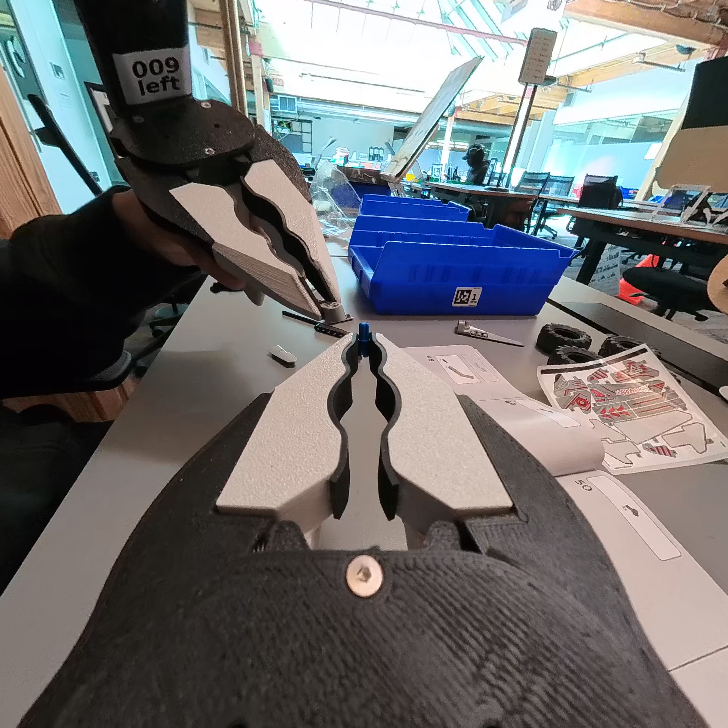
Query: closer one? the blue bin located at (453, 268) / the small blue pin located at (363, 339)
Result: the small blue pin
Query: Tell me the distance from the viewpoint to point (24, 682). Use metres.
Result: 0.117 metres
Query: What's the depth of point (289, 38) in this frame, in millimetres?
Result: 4863 millimetres
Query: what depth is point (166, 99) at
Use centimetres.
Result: 17.7 centimetres
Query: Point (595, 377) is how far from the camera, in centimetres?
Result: 29.7 centimetres
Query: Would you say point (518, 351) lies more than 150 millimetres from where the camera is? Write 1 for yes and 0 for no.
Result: 1
